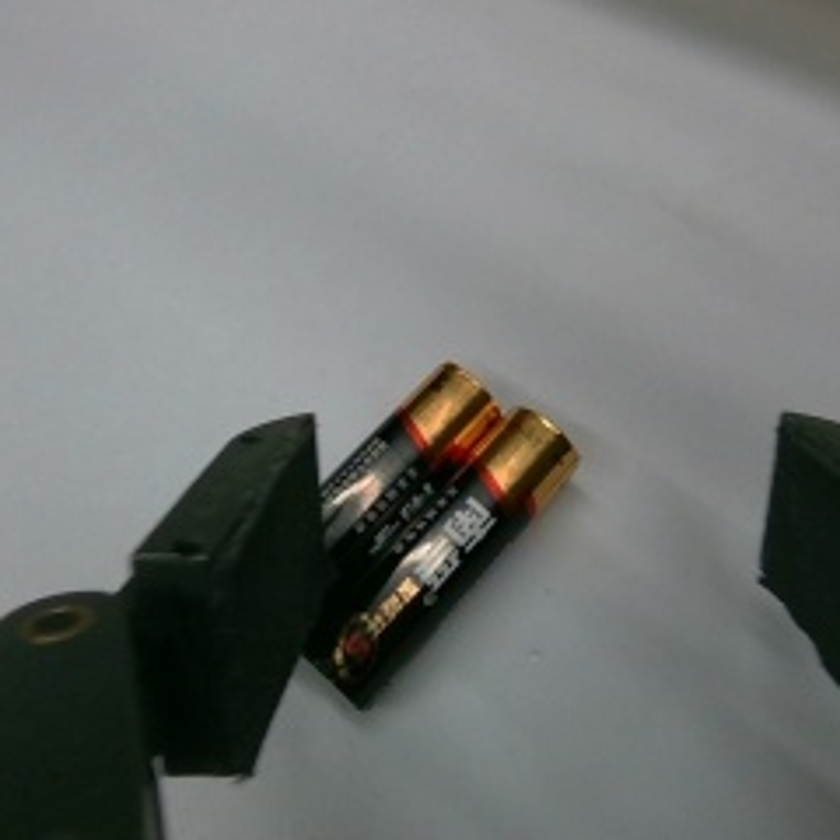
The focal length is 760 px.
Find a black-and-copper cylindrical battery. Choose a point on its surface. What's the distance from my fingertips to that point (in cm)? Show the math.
Where the fingertips would meet: pixel (538, 463), depth ≈ 11.2 cm
Black-and-copper cylindrical battery: pixel (488, 505), depth ≈ 11.2 cm
Forward = object depth − fingertip depth = 11.2 − 11.2 = 0.0 cm
Right of the fingertips ≈ -0.7 cm
Down from the fingertips ≈ 0.6 cm
Distance = √(forward² + right² + down²) = √(0.0² + (-0.7)² + 0.6²) = 0.9 cm
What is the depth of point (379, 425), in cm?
12.1
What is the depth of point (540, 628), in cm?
11.3
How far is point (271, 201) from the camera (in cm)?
16.2
